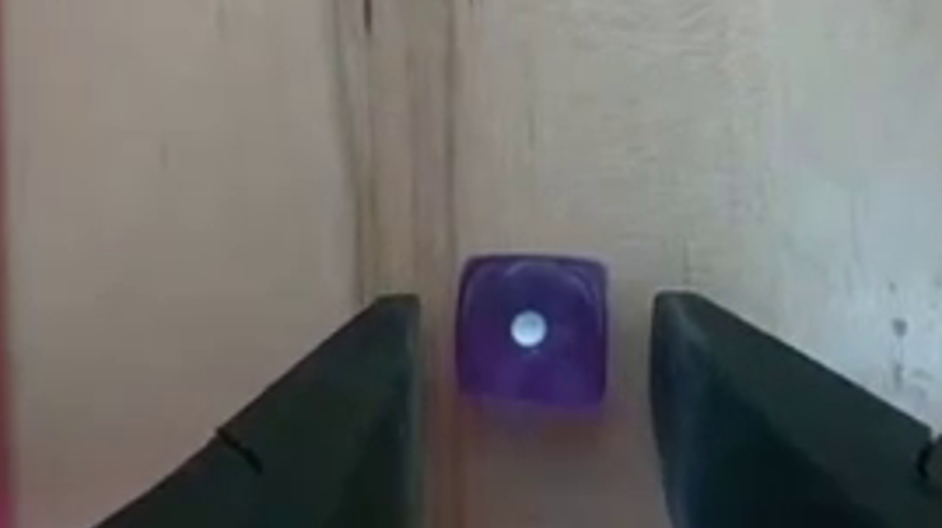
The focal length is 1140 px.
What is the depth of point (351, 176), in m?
0.118
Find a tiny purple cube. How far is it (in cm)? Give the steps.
Pixel: (537, 298)
Endpoints: (456, 332), (607, 332)
Apparent size = 607 - 456 = 151 px
Physical size ≈ 1.4 cm
Depth = focal length × physical size / apparent size = 1140 × 1.4 / 151 = 10.6 cm
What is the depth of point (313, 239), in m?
0.118
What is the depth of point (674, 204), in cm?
11.2
